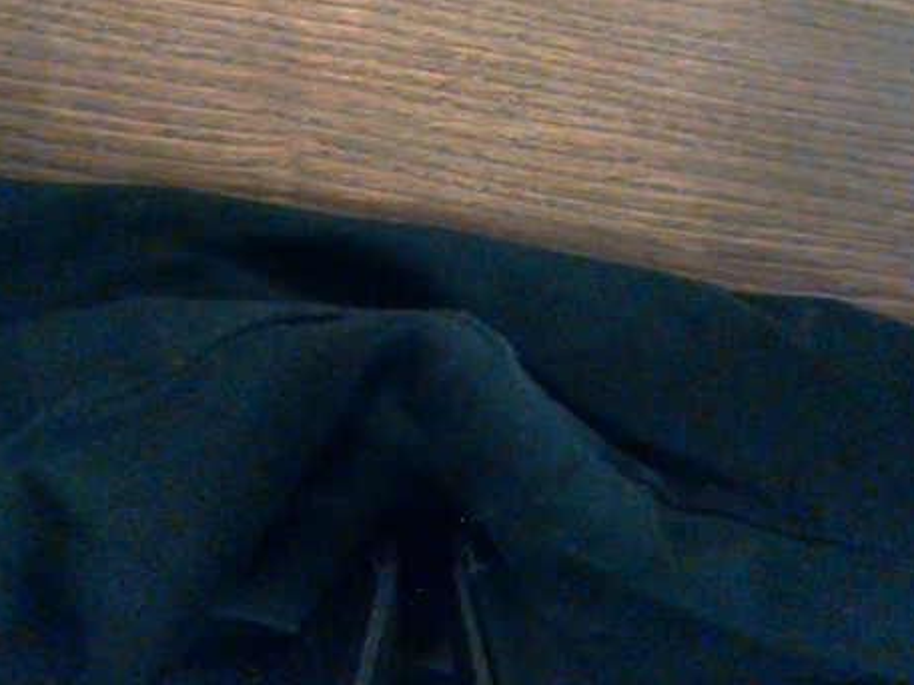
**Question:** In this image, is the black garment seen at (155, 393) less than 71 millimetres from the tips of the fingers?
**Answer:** Yes

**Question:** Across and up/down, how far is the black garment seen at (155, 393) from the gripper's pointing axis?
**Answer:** Left 40 millimetres / up 20 millimetres

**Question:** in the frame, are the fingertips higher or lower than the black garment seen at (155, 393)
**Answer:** Lower

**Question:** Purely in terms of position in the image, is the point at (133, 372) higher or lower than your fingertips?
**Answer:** Higher

